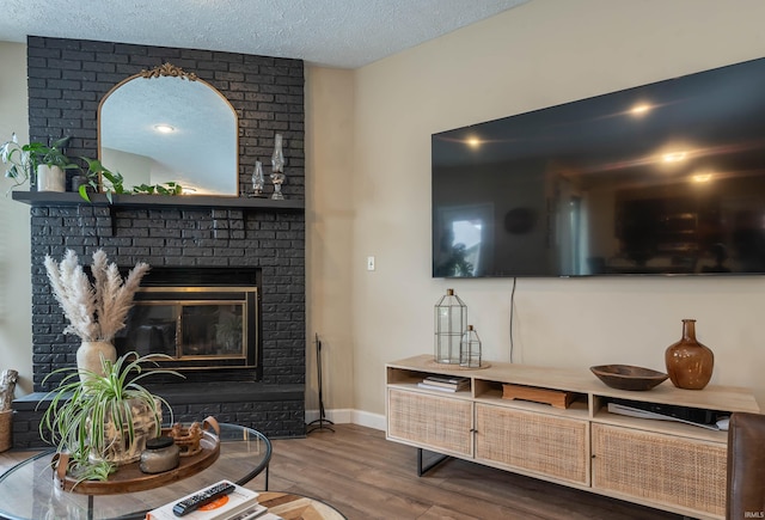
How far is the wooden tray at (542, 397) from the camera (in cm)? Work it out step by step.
Edge pixels: (502, 391), (572, 400)
Real size ≈ 33.2 cm
Apparent size = √((572 − 502)² + (400 − 391)²) = 71 px
Focal length ≈ 450 px
Depth = focal length × real size / apparent size = 450 × 33.2 / 71 = 210.4 cm
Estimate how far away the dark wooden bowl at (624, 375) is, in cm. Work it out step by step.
Edge pixels: (589, 369), (668, 378)
Real size ≈ 33.1 cm
Apparent size = √((668 − 589)² + (378 − 369)²) = 80 px
Depth = focal length × real size / apparent size = 450 × 33.1 / 80 = 186.2 cm
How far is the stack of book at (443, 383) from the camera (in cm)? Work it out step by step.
Edge pixels: (418, 383), (469, 388)
Real size ≈ 27.6 cm
Apparent size = √((469 − 418)² + (388 − 383)²) = 51 px
Depth = focal length × real size / apparent size = 450 × 27.6 / 51 = 243.5 cm
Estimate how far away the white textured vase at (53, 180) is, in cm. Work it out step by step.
Edge pixels: (36, 178), (65, 178)
Real size ≈ 18.7 cm
Apparent size = 65 − 36 = 29 px
Depth = focal length × real size / apparent size = 450 × 18.7 / 29 = 290.2 cm
